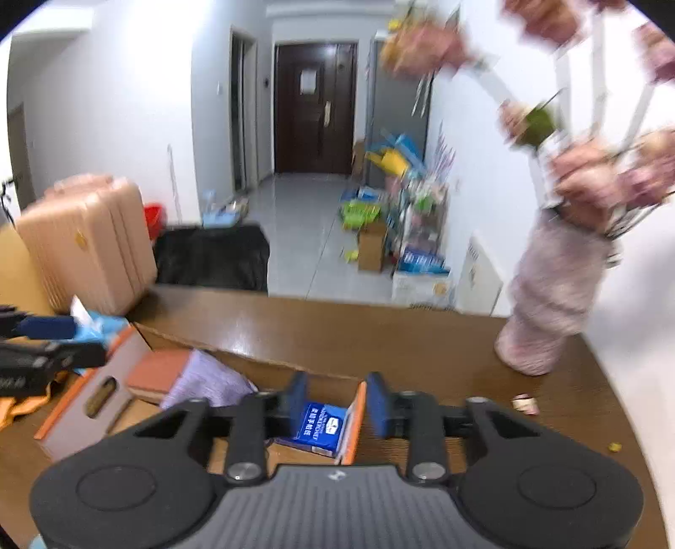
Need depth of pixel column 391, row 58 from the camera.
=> Approximately 0.18 meters.
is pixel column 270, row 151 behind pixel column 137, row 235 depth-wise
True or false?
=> True.
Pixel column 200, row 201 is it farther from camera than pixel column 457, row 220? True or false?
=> True.
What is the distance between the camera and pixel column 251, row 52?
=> Approximately 2.85 meters.
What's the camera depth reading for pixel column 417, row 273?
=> Approximately 1.62 meters.
